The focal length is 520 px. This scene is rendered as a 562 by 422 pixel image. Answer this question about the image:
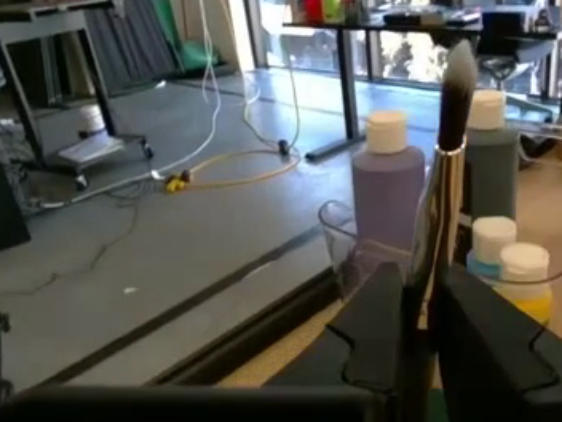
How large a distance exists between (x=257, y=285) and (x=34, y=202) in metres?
1.544

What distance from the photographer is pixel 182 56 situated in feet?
16.915

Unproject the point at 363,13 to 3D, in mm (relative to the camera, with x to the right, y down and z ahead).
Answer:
(399, -956, 2445)

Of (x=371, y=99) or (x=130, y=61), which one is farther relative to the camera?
(x=130, y=61)

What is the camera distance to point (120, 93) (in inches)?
185.59

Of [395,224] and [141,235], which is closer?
[395,224]

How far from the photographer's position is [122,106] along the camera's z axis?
15.309ft

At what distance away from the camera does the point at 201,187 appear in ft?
9.451

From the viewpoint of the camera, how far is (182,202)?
8.998 feet

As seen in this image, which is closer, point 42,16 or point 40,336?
point 40,336

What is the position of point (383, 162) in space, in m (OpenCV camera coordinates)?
(0.066, -0.031, 0.324)

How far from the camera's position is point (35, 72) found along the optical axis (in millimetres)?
3756

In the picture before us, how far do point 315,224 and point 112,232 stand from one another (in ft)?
3.098

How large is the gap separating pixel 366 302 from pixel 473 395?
0.022 meters

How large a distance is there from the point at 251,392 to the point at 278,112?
13.032 feet

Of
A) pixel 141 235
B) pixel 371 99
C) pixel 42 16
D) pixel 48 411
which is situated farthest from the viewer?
pixel 371 99

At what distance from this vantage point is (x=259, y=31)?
4.944 meters

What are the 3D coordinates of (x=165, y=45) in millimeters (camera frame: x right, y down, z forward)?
(-1043, -1528, 4951)

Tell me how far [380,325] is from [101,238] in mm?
2562

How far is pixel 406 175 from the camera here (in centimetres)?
32.0

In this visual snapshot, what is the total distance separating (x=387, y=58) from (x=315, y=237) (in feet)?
7.850

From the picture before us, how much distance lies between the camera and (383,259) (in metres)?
0.309

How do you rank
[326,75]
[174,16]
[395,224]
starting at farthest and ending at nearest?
1. [174,16]
2. [326,75]
3. [395,224]
